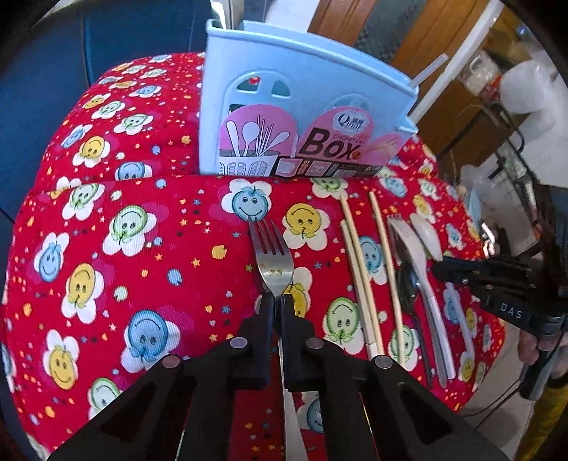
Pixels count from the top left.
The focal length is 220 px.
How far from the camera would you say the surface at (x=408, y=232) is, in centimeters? It's about 17.1 cm away.
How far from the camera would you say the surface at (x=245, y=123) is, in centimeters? It's about 11.9 cm away.
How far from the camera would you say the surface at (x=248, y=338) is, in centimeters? It's about 8.3 cm away.
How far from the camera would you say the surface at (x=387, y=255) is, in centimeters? It's about 15.7 cm away.
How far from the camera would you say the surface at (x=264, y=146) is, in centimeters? It's about 14.0 cm away.
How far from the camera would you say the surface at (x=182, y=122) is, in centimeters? It's about 17.4 cm away.
